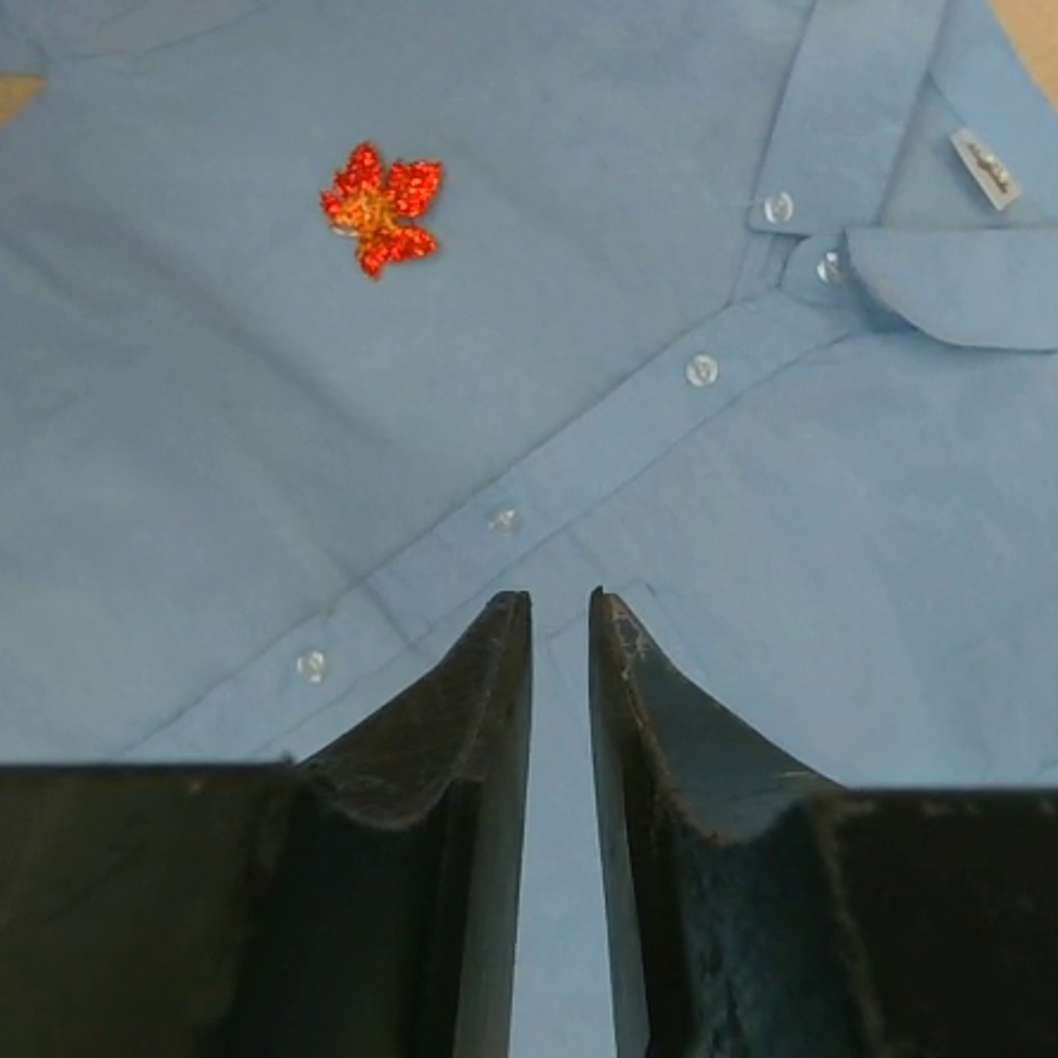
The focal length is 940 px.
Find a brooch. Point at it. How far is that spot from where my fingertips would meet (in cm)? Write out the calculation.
Where the fingertips would meet: at (558, 614), depth ≈ 14.9 cm
Brooch: at (370, 201), depth ≈ 33.7 cm
Forward = object depth - fingertip depth = 33.7 - 14.9 = 18.8 cm
Right of the fingertips ≈ -6.9 cm
Down from the fingertips ≈ -12.6 cm
Distance = √(forward² + right² + down²) = √(18.8² + (-6.9)² + (-12.6)²) = 23.7 cm
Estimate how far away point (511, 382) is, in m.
0.34
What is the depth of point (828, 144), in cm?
33.0
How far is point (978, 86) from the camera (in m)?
0.34
